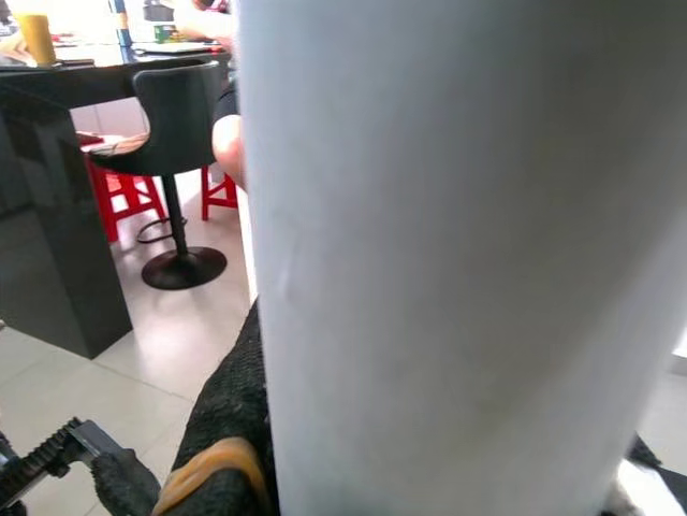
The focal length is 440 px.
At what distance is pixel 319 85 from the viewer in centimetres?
4.2

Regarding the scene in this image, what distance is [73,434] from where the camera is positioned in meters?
0.18

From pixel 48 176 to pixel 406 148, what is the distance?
1.24 m

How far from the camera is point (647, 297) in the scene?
46 mm

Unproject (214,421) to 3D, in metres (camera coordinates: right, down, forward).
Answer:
(-0.019, 0.024, 0.062)

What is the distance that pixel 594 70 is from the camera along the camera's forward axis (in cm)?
3.6

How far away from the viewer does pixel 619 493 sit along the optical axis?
0.197 feet

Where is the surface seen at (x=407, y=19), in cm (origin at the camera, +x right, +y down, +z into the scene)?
(0.5, -2.1, 3.7)

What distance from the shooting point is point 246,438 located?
61mm

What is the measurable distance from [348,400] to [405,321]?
0.044ft

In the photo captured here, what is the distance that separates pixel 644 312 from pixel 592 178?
18 mm

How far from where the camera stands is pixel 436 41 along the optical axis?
37mm

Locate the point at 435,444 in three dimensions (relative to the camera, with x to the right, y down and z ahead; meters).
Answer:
(0.010, 0.022, 0.051)

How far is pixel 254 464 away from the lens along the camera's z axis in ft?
0.20

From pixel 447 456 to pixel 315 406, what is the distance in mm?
17

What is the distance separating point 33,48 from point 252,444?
1193 millimetres

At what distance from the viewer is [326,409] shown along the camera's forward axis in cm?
5.4
